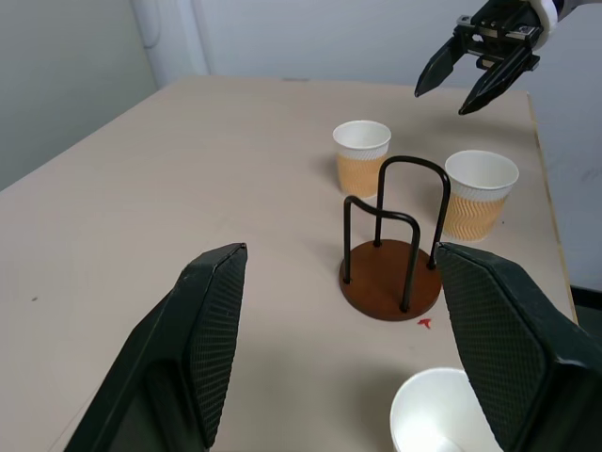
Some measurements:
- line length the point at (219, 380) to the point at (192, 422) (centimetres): 1
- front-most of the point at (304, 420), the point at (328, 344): point at (304, 420)
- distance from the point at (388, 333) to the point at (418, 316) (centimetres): 3
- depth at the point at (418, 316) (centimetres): 35
